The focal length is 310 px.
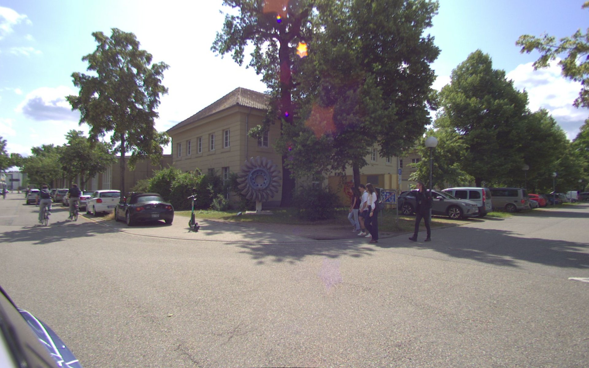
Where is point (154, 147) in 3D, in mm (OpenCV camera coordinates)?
(-7149, -1834, 16103)

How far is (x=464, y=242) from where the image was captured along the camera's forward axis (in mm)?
8722

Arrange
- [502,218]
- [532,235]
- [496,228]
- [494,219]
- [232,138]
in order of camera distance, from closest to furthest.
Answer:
1. [532,235]
2. [496,228]
3. [494,219]
4. [502,218]
5. [232,138]

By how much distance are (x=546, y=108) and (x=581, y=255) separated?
26977 mm

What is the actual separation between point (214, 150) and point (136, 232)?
57.6 ft

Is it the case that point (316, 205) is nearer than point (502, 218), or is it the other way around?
point (316, 205)

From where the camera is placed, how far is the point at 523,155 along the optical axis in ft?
84.2

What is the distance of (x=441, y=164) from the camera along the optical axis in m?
24.2

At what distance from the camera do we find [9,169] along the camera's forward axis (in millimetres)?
51985

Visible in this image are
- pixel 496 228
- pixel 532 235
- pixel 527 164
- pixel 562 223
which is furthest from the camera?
pixel 527 164

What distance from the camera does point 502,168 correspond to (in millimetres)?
25388

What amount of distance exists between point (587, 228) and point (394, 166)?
27311mm

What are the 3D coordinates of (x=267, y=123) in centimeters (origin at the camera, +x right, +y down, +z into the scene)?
(-157, -413, 2173)

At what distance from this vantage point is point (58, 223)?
560 inches

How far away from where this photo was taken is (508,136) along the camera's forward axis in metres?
25.8

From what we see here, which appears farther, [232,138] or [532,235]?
[232,138]

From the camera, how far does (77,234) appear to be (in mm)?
10317

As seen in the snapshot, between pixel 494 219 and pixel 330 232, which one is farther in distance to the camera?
pixel 494 219

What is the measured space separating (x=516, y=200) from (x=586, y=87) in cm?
2019

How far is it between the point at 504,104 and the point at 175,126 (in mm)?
32329

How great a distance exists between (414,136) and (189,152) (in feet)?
87.0

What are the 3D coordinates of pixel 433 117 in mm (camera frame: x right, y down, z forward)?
(6859, -3054, 14688)

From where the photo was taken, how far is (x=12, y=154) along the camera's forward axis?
50713mm
